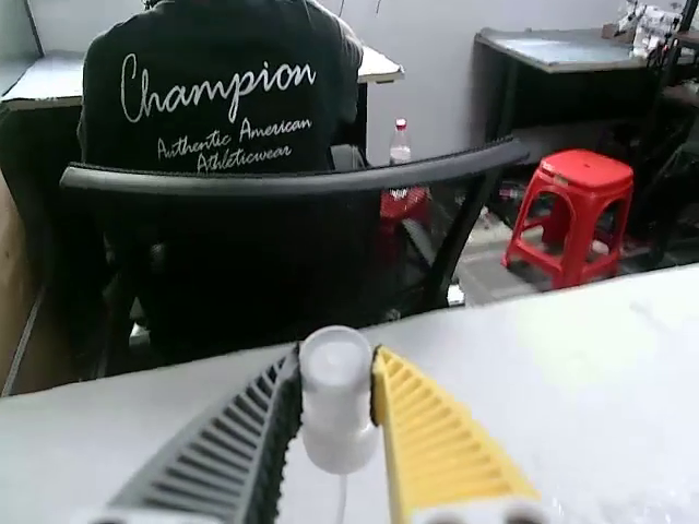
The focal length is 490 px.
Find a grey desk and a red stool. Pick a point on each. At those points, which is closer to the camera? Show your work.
Grey desk: pixel (546, 49), depth ≈ 185.7 cm
Red stool: pixel (573, 213), depth ≈ 162.4 cm
Compare the depths: 162.4 < 185.7
Closer: red stool
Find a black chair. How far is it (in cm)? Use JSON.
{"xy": [274, 186], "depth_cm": 45.7}
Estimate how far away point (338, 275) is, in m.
0.61
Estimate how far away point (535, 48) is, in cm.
187.5
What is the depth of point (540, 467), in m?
0.42
